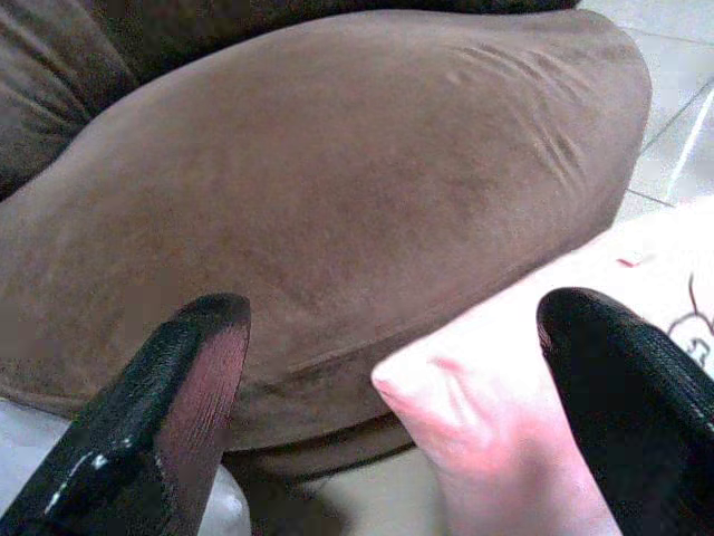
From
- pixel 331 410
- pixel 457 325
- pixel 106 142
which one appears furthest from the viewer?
pixel 106 142

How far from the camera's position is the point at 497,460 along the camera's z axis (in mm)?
280

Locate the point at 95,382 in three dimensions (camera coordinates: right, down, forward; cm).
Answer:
(-18.2, 7.8, 31.5)

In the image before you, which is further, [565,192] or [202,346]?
[565,192]

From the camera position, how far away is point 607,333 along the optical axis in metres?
0.08

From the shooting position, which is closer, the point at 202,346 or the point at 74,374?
the point at 202,346

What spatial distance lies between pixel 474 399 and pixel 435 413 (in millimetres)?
25

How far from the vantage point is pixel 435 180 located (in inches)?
13.30

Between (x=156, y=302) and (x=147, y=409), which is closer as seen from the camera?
(x=147, y=409)

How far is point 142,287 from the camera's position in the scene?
1.063 ft

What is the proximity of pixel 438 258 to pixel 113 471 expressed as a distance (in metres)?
0.28

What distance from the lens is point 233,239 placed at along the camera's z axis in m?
0.33

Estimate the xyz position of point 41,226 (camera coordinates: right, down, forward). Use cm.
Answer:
(-27.1, -3.7, 39.0)

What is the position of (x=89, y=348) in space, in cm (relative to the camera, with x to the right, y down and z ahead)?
(-18.8, 5.6, 31.9)

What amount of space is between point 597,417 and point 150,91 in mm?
612

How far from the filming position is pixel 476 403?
0.27 metres

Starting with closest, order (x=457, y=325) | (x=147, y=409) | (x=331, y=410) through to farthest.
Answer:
(x=147, y=409) < (x=457, y=325) < (x=331, y=410)

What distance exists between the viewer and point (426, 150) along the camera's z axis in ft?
1.16

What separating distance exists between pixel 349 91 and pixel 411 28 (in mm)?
156

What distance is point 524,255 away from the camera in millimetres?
329

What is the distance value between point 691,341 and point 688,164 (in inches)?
28.57

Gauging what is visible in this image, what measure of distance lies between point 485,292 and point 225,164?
22.6 cm

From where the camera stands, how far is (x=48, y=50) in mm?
531
